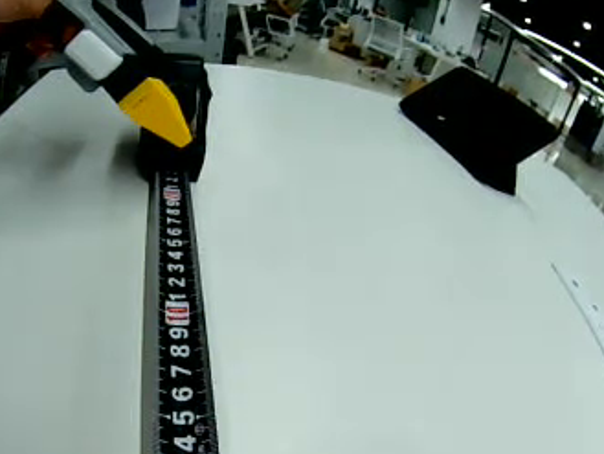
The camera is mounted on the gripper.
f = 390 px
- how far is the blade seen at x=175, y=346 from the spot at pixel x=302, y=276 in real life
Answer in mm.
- Straight line: 90 mm.
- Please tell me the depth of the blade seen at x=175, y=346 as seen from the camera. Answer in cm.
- Looks like 13.8 cm.
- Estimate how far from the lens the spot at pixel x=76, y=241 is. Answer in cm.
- Approximately 18.6 cm.
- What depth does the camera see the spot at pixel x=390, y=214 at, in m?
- Somewhere near 0.300 m.
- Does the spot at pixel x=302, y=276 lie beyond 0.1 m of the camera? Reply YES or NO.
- YES.
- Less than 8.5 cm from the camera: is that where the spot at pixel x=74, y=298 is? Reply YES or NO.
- NO.
